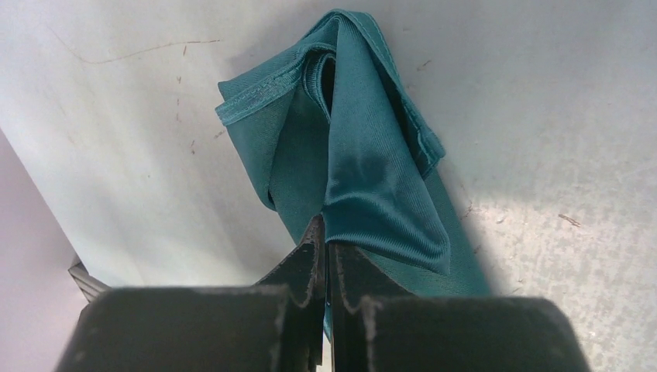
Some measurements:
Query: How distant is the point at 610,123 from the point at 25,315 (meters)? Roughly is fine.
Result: About 0.72 m apart.
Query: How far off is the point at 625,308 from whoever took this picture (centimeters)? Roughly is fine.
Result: Roughly 12 cm.
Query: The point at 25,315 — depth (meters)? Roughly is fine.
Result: Its depth is about 0.51 m.
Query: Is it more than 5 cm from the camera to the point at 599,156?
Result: yes
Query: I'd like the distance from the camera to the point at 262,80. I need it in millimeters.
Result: About 141 mm.
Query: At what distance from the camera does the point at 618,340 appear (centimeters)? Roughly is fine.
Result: About 13 cm from the camera.
